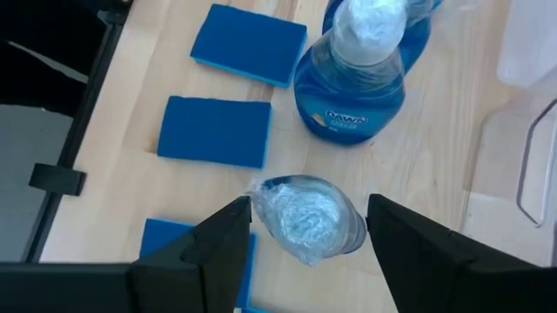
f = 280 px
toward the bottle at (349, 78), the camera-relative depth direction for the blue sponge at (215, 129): closer
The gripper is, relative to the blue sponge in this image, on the right.
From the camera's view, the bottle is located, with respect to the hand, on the right.
